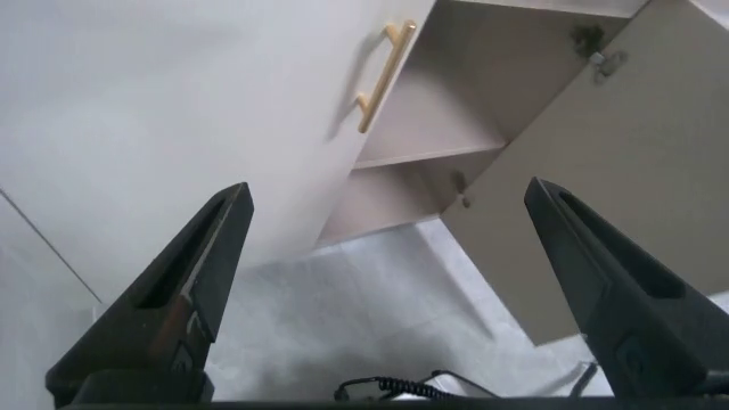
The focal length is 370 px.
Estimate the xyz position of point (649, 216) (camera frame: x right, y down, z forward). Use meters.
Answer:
(0.461, 0.011, 0.593)

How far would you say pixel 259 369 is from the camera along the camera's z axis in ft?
2.576

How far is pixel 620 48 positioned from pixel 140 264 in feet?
2.615

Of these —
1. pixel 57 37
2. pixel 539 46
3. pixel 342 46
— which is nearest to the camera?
pixel 57 37

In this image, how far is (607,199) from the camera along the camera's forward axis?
638mm

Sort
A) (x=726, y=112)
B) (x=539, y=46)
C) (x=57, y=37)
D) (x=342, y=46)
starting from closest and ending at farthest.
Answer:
(x=57, y=37) < (x=342, y=46) < (x=726, y=112) < (x=539, y=46)

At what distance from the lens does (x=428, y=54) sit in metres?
0.854

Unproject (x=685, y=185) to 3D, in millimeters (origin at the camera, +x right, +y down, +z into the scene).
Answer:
(473, -37, 542)

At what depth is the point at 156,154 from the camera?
36.1 cm

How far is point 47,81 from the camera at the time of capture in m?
0.252

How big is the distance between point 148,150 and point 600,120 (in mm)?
653

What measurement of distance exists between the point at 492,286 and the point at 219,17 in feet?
2.773

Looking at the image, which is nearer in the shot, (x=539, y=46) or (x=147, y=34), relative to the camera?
(x=147, y=34)

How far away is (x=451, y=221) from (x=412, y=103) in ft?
1.151

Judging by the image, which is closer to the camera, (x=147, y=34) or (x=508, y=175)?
(x=147, y=34)

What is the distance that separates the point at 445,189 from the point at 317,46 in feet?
2.263

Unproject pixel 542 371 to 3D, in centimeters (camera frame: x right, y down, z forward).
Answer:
(49.5, 44.8, 102.3)

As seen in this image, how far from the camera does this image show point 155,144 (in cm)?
34.8

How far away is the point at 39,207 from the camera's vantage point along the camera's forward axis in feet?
1.181

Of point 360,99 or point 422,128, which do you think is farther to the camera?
point 422,128

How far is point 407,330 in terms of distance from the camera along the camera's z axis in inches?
37.07

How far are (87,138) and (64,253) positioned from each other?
0.728 feet

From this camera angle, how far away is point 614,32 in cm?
56.1
